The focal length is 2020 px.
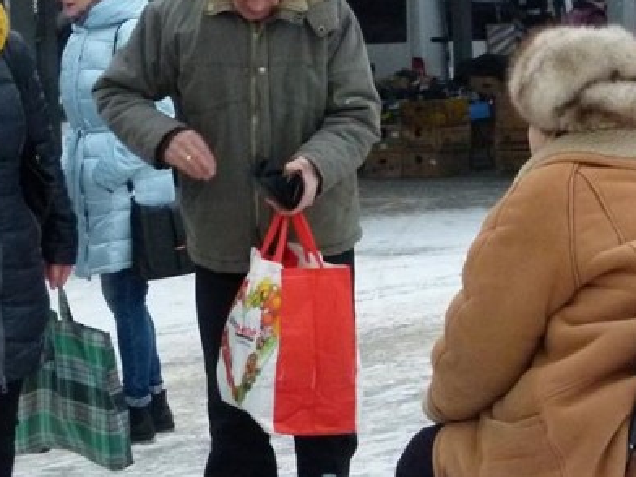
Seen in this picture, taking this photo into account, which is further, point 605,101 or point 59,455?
point 59,455

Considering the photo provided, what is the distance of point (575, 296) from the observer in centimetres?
393

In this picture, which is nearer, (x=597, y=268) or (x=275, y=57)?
(x=597, y=268)

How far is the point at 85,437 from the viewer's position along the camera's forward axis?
19.2 feet

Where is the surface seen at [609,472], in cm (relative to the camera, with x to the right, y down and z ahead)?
(56, 45, 386)

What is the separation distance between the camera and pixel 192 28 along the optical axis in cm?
527

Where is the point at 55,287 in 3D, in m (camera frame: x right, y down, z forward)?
(-0.71, 0.13, 5.49)

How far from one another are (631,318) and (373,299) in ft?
23.1

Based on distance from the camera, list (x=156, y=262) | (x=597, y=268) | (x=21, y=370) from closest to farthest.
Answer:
(x=597, y=268), (x=21, y=370), (x=156, y=262)

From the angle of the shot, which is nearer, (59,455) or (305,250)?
(305,250)

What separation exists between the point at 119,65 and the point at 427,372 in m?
3.53

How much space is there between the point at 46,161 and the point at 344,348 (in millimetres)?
884

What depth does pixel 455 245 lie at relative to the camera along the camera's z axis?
13.3 m

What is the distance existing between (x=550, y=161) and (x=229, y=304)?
1.57 meters

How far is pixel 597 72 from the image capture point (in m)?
4.06

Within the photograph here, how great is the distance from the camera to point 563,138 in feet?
13.4

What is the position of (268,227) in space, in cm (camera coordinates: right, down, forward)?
(-13, -3, 525)

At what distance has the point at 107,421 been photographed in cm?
583

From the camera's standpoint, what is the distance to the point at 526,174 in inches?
158

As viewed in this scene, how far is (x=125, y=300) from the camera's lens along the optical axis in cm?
723

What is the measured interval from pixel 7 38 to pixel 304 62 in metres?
0.77

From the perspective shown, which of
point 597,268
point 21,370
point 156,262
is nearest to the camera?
point 597,268

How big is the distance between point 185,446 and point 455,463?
11.2 ft
